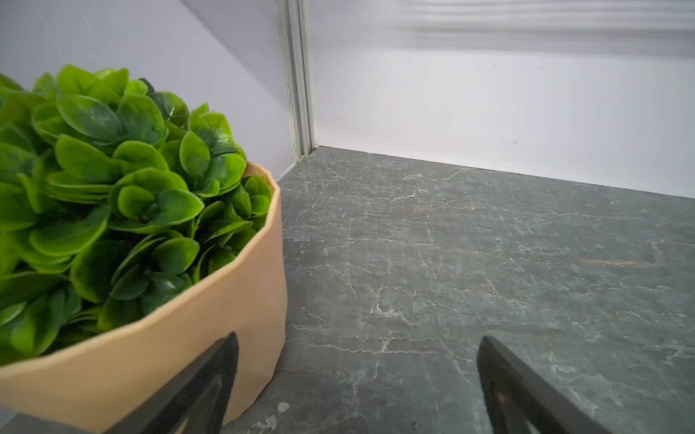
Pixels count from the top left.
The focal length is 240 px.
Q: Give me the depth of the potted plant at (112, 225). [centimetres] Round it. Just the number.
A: 9
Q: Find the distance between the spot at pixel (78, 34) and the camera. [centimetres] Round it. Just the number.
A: 19
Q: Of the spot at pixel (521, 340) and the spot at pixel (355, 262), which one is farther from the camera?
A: spot at pixel (355, 262)
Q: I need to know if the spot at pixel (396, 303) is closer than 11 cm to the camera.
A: no
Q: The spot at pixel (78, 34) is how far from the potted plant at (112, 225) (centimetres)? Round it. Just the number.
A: 20
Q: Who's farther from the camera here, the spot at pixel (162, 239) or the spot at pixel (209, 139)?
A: spot at pixel (209, 139)
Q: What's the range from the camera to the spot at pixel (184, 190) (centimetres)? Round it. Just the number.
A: 10
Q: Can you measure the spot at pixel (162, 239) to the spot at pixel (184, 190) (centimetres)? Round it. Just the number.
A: 2
